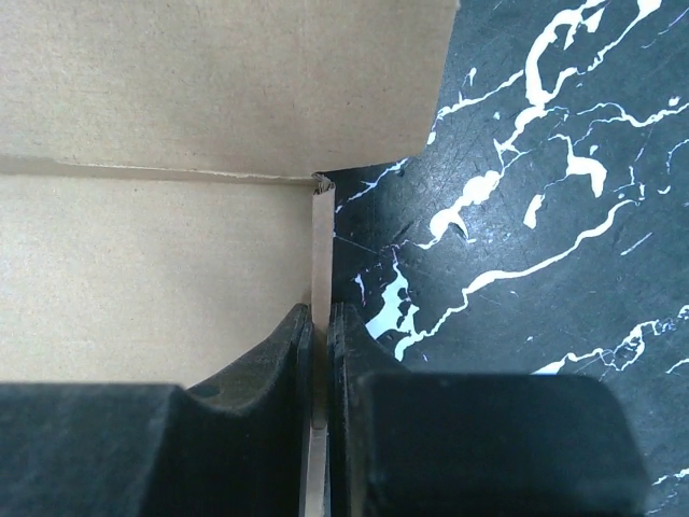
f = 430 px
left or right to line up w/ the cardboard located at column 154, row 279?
Left.
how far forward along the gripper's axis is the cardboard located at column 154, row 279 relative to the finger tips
Around 0.7cm.
